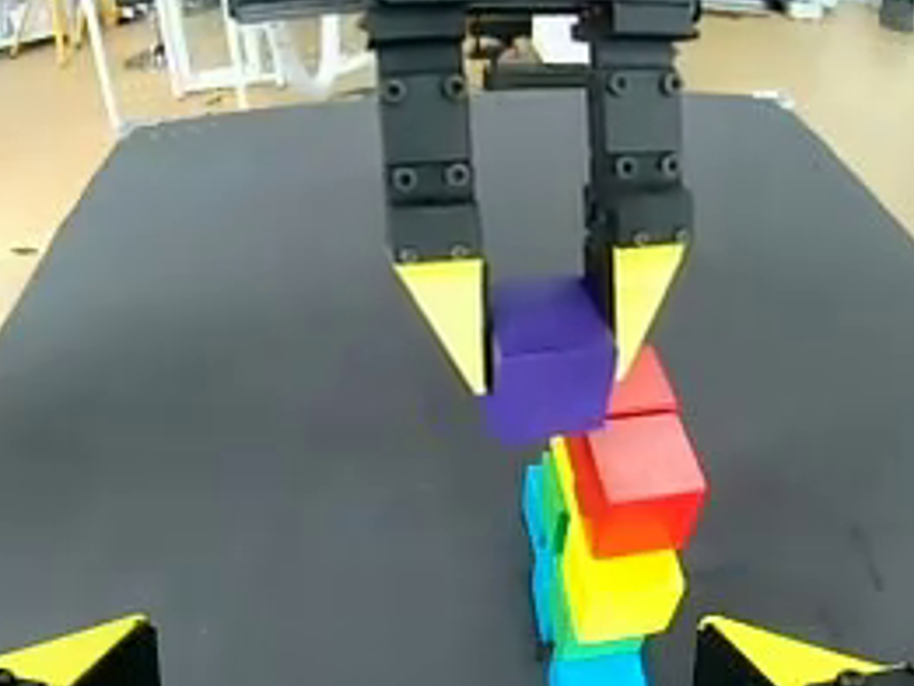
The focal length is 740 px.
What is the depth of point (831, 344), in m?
0.416
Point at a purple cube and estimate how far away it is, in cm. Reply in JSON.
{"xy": [551, 334], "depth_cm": 18.3}
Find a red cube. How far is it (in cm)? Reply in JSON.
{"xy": [635, 467], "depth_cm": 20.3}
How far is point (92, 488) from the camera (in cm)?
34.5
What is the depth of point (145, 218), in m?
0.539
